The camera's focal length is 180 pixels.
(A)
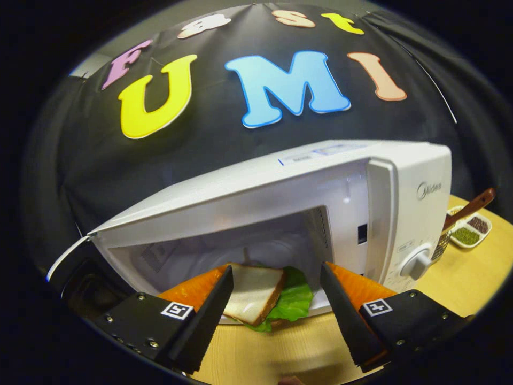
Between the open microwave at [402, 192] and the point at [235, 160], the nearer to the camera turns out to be the open microwave at [402, 192].
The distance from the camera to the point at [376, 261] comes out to 4 inches.
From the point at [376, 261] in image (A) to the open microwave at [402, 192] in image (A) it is 3 inches.
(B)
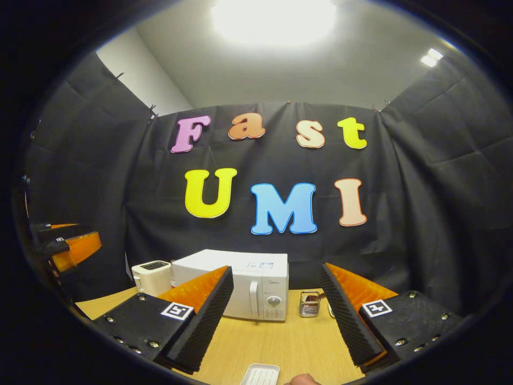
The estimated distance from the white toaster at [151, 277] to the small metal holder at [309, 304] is 24 inches.
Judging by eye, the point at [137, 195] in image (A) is 19 inches from the camera.
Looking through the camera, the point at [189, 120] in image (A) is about 17 inches away.
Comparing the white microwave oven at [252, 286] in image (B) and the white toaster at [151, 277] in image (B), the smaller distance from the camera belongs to the white microwave oven.
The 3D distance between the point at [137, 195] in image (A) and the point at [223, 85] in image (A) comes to 19 inches.
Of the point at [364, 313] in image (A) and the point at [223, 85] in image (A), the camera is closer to the point at [364, 313] in image (A).
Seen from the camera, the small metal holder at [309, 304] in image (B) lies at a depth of 18 inches.
